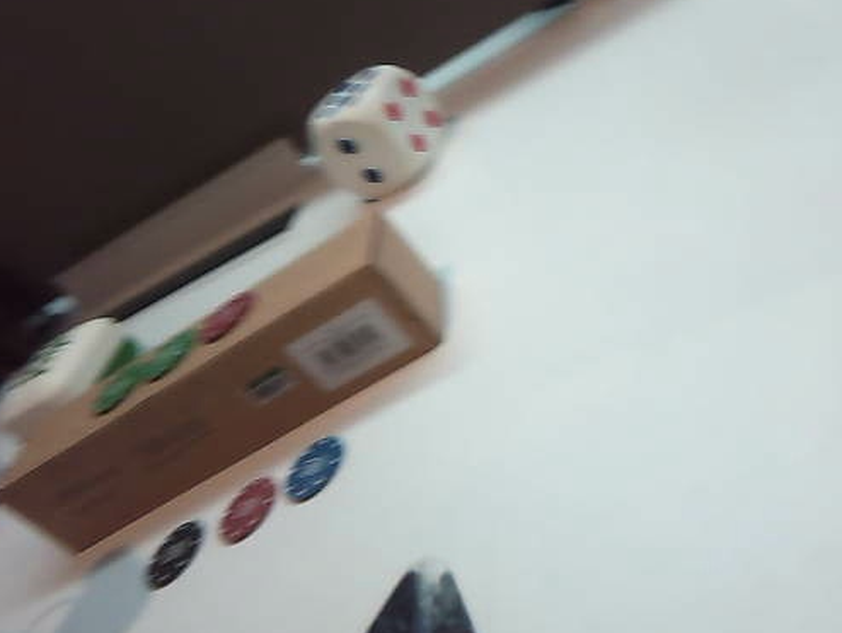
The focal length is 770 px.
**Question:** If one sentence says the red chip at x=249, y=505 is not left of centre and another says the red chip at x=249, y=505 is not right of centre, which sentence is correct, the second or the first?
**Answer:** the second

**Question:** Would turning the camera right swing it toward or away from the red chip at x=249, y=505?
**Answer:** away from

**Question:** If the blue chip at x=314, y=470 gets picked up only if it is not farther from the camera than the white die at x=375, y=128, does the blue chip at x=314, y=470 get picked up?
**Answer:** yes

